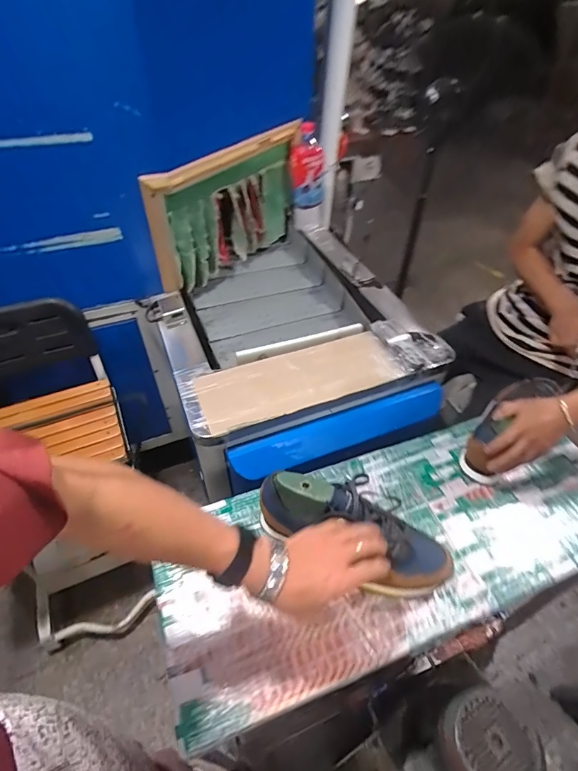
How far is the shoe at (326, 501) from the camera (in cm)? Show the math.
Opposite edges: (270, 475), (446, 580)
True size across the line of sight ≈ 31.7 cm
Size in the image = √((446 - 270)² + (580 - 475)²) = 205 px
Focal length ≈ 410 px
Distance = focal length × true size / size in the image = 410 × 31.7 / 205 = 63.4 cm
